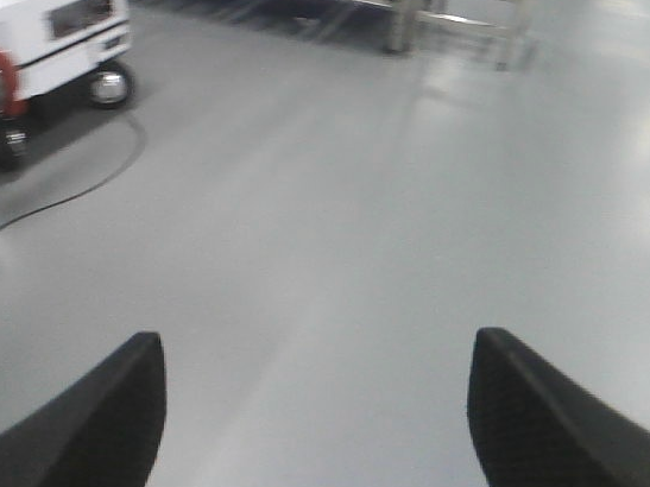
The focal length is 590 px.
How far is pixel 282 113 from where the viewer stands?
7.711 feet

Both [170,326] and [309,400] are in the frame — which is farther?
[170,326]

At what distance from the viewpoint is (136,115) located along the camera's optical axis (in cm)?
226.5

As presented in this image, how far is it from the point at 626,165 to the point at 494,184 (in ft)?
1.811

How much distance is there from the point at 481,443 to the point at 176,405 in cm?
125.6

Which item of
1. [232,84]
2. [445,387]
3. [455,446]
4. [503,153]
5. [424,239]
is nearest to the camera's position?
[455,446]

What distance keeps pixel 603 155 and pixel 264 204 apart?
1.314 metres

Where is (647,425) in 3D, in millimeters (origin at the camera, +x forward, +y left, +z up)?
(1311, -703, -398)

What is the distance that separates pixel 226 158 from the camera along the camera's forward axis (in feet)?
6.771

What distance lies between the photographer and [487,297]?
5.215 ft

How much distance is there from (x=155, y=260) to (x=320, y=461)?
29.25 inches

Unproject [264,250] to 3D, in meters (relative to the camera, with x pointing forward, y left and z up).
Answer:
(1.690, 0.175, -0.019)

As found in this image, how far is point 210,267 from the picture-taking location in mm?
1619

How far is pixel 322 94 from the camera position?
251.0cm

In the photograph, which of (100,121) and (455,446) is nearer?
(455,446)

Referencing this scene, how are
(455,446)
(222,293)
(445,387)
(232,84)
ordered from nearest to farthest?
(455,446), (445,387), (222,293), (232,84)

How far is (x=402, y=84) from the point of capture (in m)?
2.632

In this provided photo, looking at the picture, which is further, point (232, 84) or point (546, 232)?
point (232, 84)

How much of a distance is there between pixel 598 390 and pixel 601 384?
0.026m

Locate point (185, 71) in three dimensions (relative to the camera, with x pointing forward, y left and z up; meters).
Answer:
(2.611, 0.624, 0.772)

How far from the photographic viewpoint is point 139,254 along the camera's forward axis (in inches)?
64.87

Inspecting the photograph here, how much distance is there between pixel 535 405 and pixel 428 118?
2.392 meters

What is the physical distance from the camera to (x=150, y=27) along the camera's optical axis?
117.91 inches
